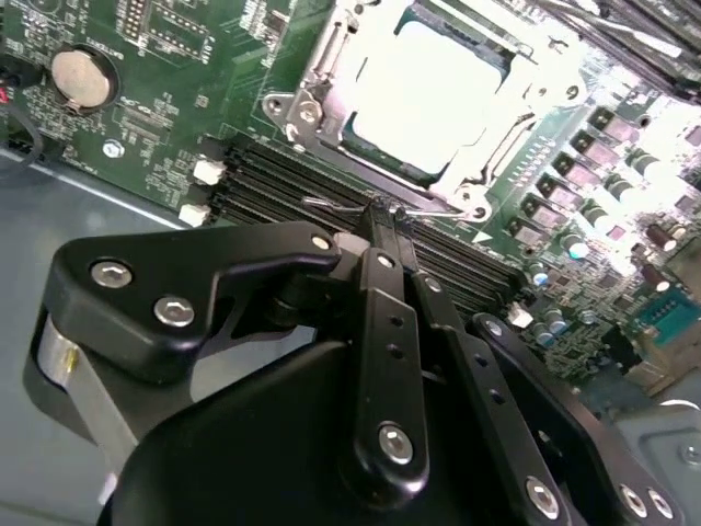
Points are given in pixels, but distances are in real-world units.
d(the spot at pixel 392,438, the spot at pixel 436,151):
12.3 cm
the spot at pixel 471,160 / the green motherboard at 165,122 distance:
11.9 cm
